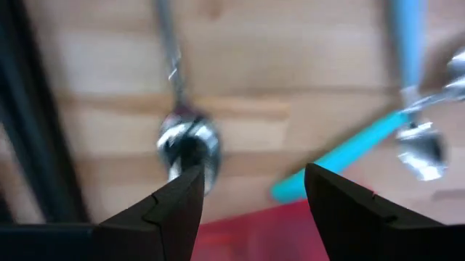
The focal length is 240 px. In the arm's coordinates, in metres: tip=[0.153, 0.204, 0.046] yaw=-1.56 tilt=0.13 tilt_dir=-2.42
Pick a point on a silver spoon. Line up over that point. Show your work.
Silver spoon: pixel (187, 138)
Where the gripper would land: (242, 122)
Offset right in the picture ~ -0.036 m
Offset up in the picture ~ -0.003 m
Picture right, in the arm's axes = (cos(yaw), sin(yaw)) = (cos(-1.56), sin(-1.56)) = (0.011, -1.000)
Picture up, in the arm's axes = (-sin(yaw), cos(yaw)) = (1.000, 0.011)
Move = offset right * picture right + offset up * picture up = -0.036 * (0.011, -1.000) + (-0.003) * (1.000, 0.011) = (-0.003, 0.036) m
Goal = tip + move = (0.153, 0.204) + (-0.003, 0.036) = (0.150, 0.240) m
Distance to move = sqrt((-0.003)**2 + 0.036**2) = 0.036 m
Lined up to begin with (within 0.02 m)? 0.036 >= 0.02, so no
